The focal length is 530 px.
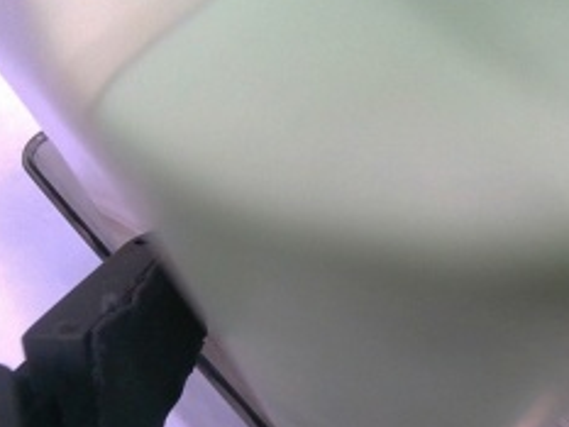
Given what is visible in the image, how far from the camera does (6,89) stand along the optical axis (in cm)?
32.7

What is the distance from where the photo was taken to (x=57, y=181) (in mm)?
185

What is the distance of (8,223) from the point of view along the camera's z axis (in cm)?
27.1

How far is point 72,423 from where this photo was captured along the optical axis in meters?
0.070

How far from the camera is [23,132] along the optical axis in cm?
30.5
